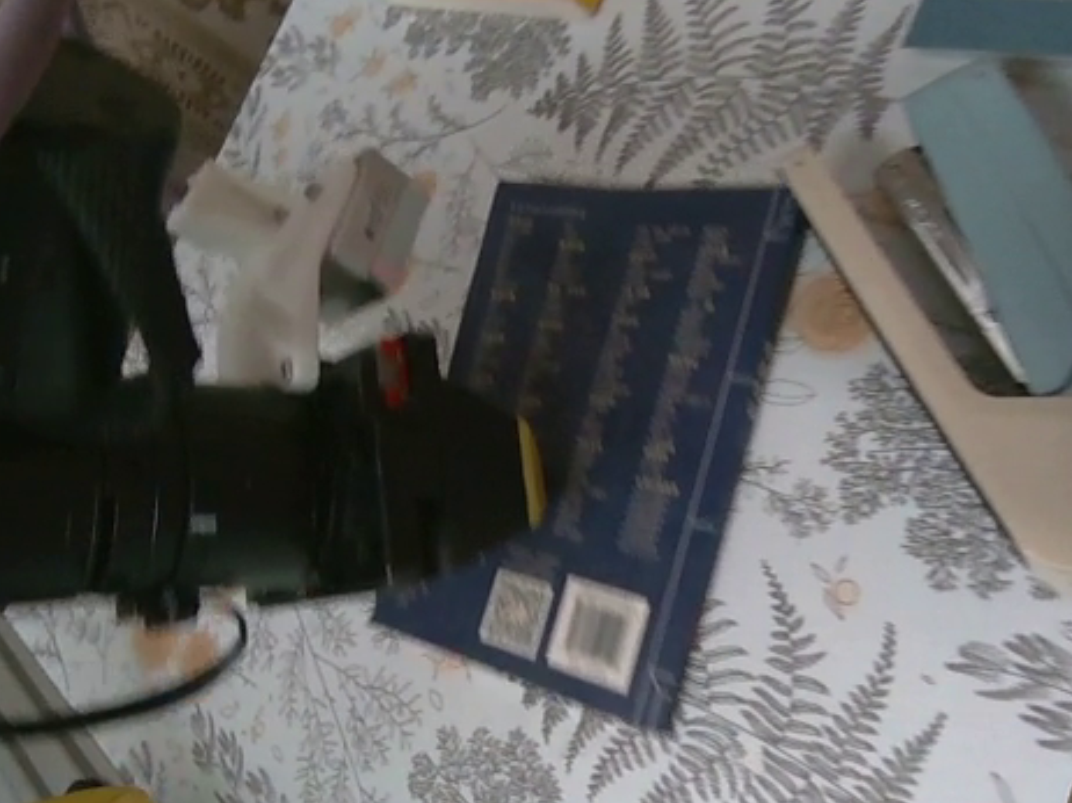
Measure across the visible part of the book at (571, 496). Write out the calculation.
True span ≈ 18.3 cm
Endpoints: (519, 677), (661, 191)
Span in the image = √((661 - 519)² + (677 - 191)²) = 506 px
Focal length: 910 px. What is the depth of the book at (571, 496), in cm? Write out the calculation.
Depth = focal length × true span / span in the image = 910 × 18.3 / 506 = 32.9 cm
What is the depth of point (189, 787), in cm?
40.6
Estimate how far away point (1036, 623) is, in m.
0.24
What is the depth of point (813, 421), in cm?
28.7
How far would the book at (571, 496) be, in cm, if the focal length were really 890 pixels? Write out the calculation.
Depth = focal length × true span / span in the image = 890 × 18.3 / 506 = 32.2 cm
